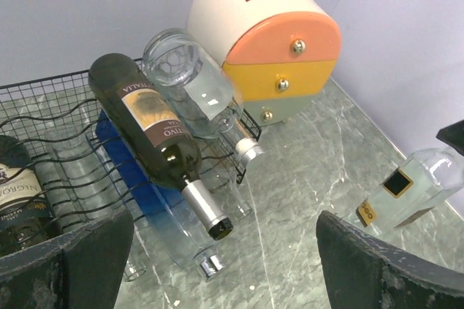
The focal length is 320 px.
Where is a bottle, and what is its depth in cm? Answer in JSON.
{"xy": [410, 191], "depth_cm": 45.3}
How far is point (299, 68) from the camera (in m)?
0.54
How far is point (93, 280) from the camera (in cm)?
10.6
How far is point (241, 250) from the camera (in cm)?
50.2
